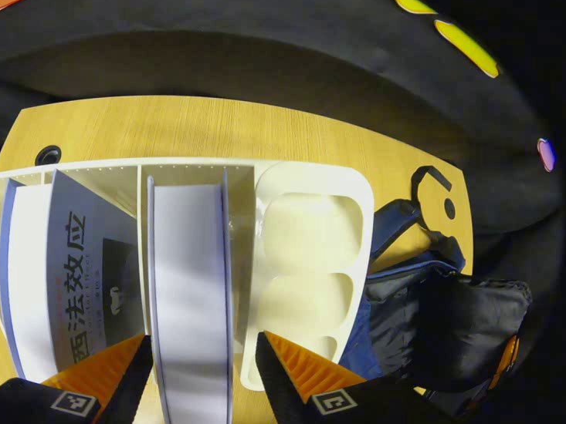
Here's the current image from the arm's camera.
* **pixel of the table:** (204, 124)
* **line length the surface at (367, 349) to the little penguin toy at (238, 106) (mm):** Can't see any little penguin toy.
